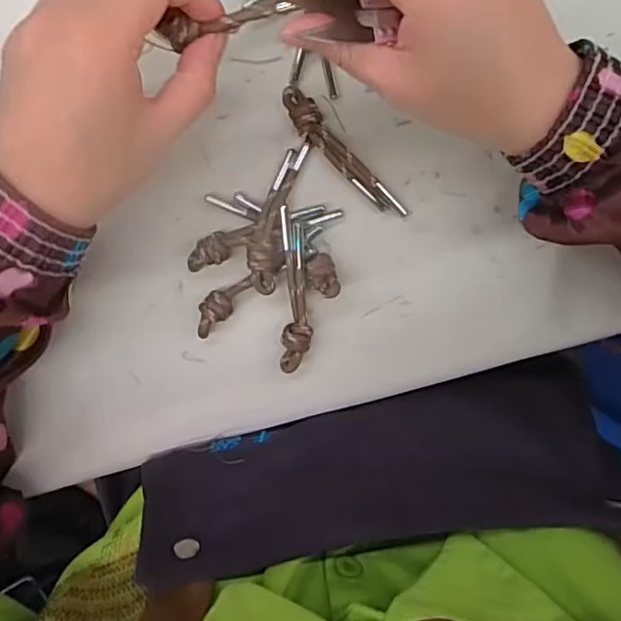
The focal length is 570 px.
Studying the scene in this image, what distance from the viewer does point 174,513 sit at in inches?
11.21

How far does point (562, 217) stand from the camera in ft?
0.804

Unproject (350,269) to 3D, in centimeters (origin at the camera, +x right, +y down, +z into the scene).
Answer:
(2.2, -2.3, 31.9)

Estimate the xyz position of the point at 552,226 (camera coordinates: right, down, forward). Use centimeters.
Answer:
(10.5, -3.6, 24.8)

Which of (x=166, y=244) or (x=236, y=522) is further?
(x=166, y=244)

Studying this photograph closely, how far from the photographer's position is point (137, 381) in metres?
0.332

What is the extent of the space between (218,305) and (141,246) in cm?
5.8

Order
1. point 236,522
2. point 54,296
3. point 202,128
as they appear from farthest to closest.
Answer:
point 202,128, point 236,522, point 54,296

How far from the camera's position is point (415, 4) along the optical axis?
0.664 ft

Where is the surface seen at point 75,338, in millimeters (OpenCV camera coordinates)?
(-137, 16, 329)

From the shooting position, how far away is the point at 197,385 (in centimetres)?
32.8

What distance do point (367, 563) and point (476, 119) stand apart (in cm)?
20.8

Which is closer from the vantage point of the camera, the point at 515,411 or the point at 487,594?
the point at 487,594

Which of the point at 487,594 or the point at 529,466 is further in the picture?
the point at 529,466

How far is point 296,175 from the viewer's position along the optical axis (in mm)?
308

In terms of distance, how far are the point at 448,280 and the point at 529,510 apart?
0.121m

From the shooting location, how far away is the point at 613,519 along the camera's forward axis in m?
0.258

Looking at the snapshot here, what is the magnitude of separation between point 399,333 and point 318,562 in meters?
0.125

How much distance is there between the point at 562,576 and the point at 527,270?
0.151 meters

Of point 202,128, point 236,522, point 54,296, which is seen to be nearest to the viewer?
point 54,296

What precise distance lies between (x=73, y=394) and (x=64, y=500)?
1.154 feet

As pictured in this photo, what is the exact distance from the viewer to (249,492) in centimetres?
29.4

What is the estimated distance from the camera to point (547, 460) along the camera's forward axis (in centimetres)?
29.2
